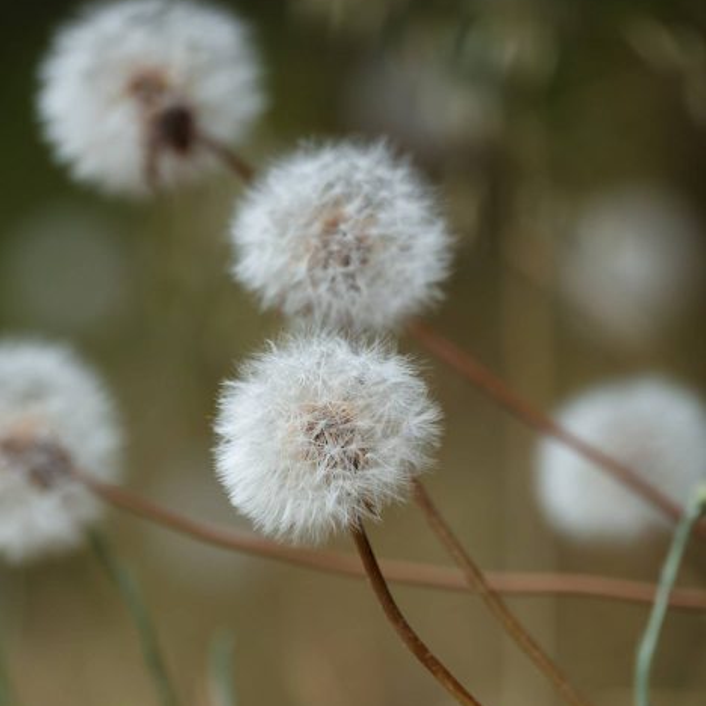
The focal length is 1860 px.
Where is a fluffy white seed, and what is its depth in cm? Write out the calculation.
Position in the image: (322, 435)
Edges: (221, 480), (426, 388)
Apparent span = √((426 − 221)² + (480 − 388)²) = 225 px
Physical span ≈ 3.1 cm
Distance from the camera = focal length × physical span / apparent span = 1860 × 3.1 / 225 = 25.6 cm
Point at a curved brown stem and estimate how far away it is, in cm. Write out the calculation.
Position in the image: (545, 420)
Edges: (412, 326), (705, 534)
Apparent span = √((705 − 412)² + (534 − 326)²) = 359 px
Physical span ≈ 6.2 cm
Distance from the camera = focal length × physical span / apparent span = 1860 × 6.2 / 359 = 32.1 cm
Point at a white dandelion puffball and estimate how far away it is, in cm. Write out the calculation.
Position in the image: (147, 91)
Edges: (44, 133), (252, 46)
Apparent span = √((252 − 44)² + (133 − 46)²) = 225 px
Physical span ≈ 4.1 cm
Distance from the camera = focal length × physical span / apparent span = 1860 × 4.1 / 225 = 33.9 cm
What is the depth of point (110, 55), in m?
0.335
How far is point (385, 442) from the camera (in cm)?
25.4
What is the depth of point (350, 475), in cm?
25.4
